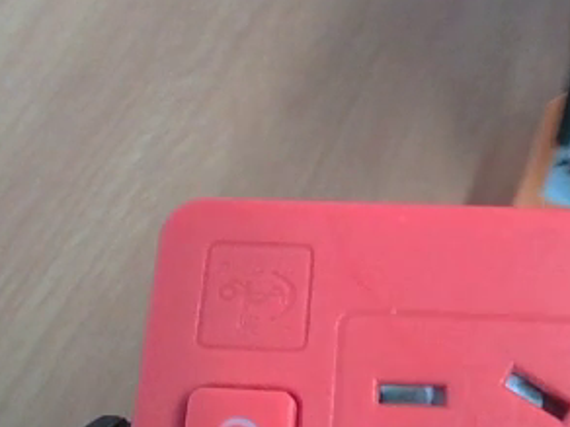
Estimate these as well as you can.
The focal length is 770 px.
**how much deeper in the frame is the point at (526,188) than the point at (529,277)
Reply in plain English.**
Roughly 16.2 cm farther from the camera.

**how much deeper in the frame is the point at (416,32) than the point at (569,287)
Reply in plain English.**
Roughly 23.7 cm farther from the camera.

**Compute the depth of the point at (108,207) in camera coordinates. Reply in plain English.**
30.0 cm from the camera.

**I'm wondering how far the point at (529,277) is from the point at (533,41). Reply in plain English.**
Looks like 25.3 cm.

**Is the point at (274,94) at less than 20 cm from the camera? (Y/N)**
N

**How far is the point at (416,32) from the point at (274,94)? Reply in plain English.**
~6.8 cm

